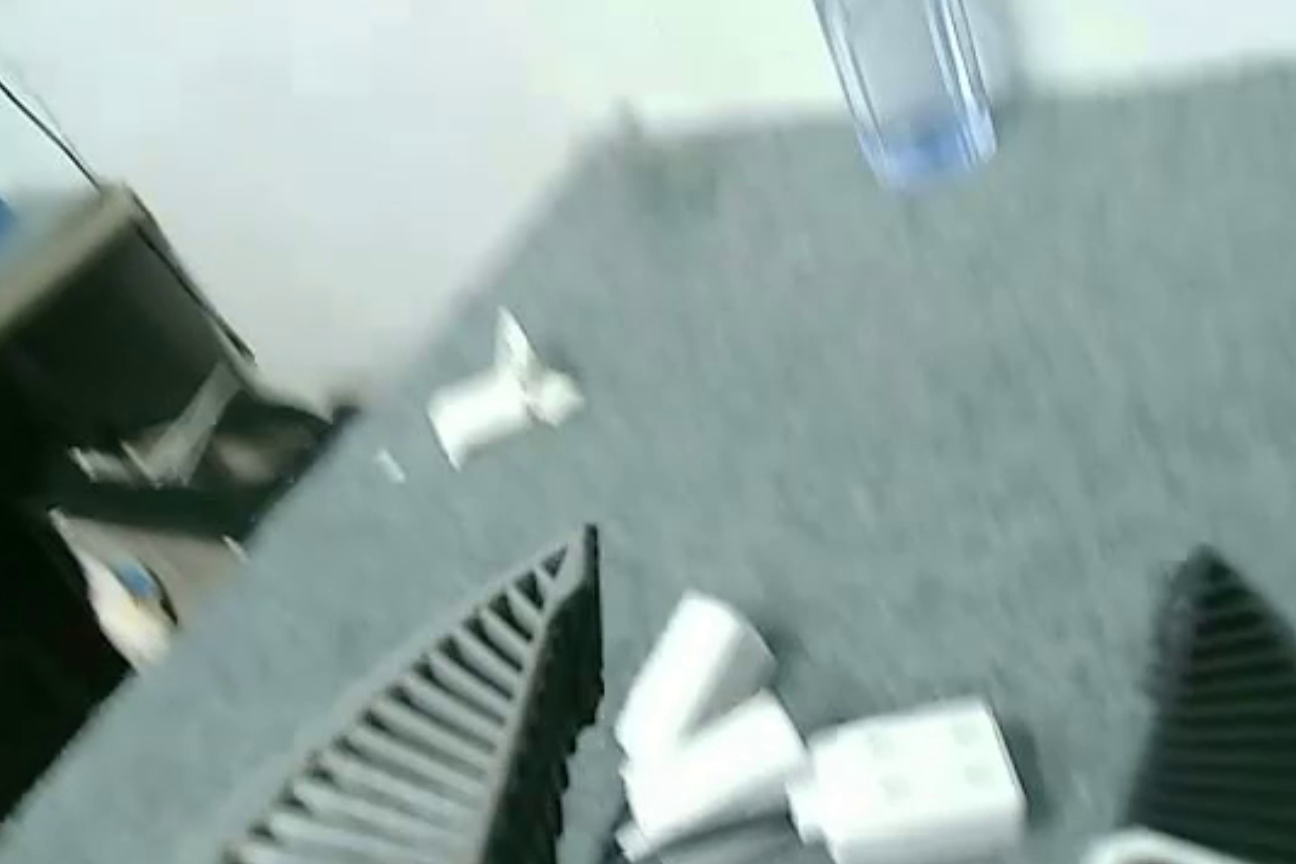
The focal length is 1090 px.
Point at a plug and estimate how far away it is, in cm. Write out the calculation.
Pixel: (918, 789)
Edges: (792, 815), (1013, 768)
Apparent size = sqrt((1013 - 792)^2 + (815 - 768)^2) = 226 px
Physical size ≈ 5.8 cm
Depth = focal length * physical size / apparent size = 1090 * 5.8 / 226 = 28.0 cm
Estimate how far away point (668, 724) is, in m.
0.319
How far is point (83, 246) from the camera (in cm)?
98.2
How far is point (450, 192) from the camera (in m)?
0.788
